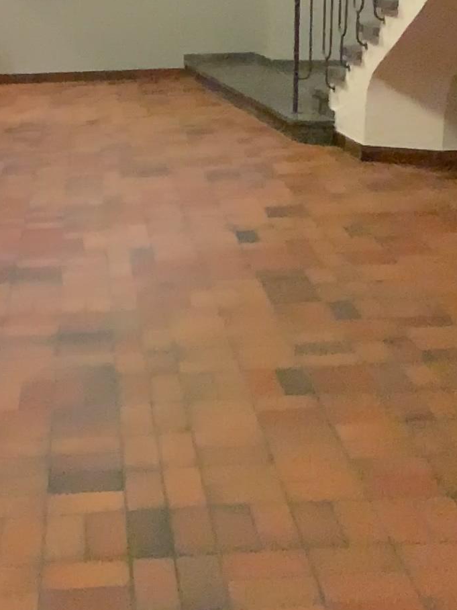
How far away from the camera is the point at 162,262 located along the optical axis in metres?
4.63

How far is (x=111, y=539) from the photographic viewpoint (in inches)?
102

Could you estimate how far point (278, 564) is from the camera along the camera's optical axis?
2.49 metres

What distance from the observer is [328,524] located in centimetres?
265

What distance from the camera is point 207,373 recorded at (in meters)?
3.51

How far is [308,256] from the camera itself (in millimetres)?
4664

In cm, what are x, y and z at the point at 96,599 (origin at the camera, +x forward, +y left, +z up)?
(236, 28, -63)

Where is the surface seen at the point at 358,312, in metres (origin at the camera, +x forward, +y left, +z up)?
(4.02, -0.48, -0.02)

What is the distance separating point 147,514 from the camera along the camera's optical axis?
269cm

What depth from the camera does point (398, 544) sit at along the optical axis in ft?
8.42

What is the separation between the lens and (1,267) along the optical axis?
458 centimetres

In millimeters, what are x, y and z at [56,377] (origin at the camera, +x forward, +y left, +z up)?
(3465, 554, -236)
